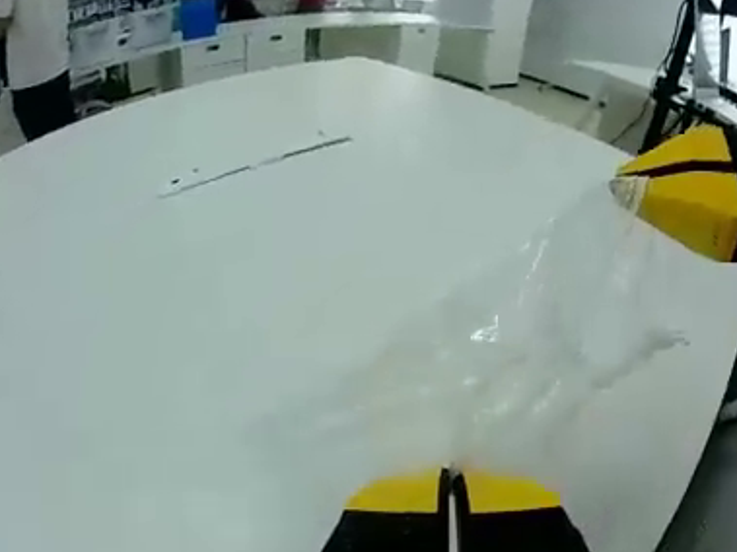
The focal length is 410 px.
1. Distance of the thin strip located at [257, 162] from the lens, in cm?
roughly 54.9 centimeters
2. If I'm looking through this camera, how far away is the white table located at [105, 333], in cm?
roughly 30.2 centimeters
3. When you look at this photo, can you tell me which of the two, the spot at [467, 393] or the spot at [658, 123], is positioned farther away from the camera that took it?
the spot at [658, 123]
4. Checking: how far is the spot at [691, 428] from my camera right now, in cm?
roughly 22.3 centimeters
